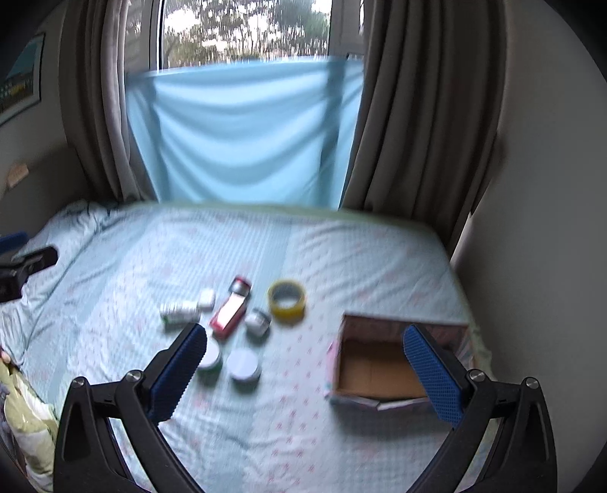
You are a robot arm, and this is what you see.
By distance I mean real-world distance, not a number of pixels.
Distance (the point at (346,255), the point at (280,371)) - 413 millimetres
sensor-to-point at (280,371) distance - 471 millimetres
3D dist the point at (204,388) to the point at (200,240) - 508 millimetres
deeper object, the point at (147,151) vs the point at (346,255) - the point at (147,151)
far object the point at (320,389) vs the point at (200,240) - the point at (200,240)
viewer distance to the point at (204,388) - 422 millimetres
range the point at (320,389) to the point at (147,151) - 1379 millimetres
